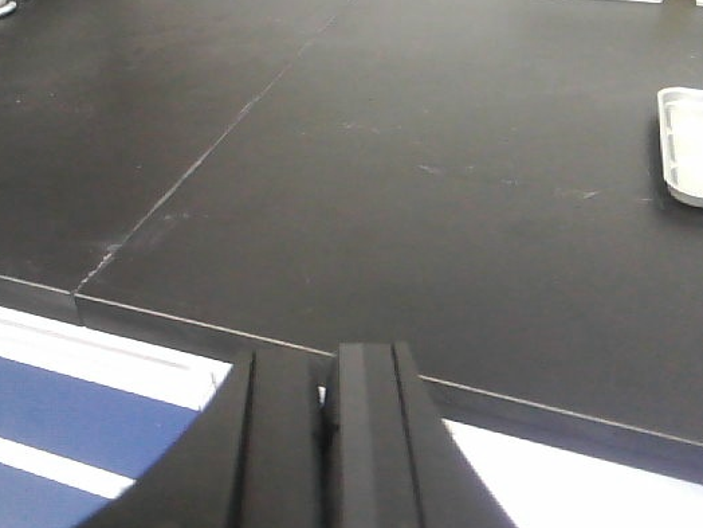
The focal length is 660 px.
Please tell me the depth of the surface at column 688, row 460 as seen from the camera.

~0.274 m

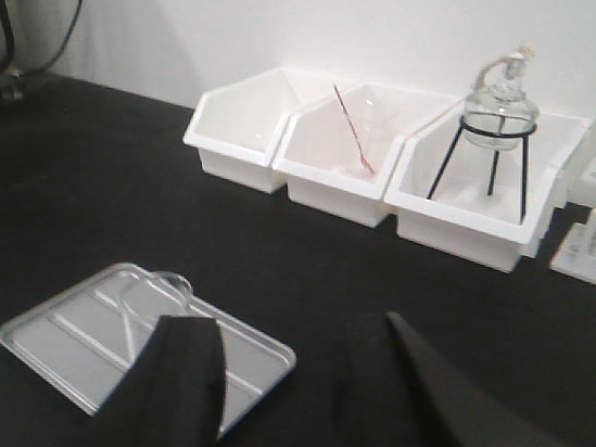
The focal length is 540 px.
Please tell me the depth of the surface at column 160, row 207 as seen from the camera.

~0.695 m

